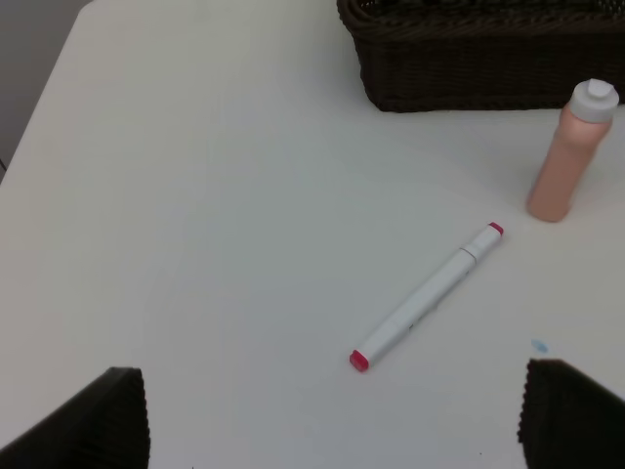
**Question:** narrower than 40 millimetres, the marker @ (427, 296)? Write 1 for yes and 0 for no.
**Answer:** 1

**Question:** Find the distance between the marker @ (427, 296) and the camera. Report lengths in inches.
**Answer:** Approximately 15.1 inches.

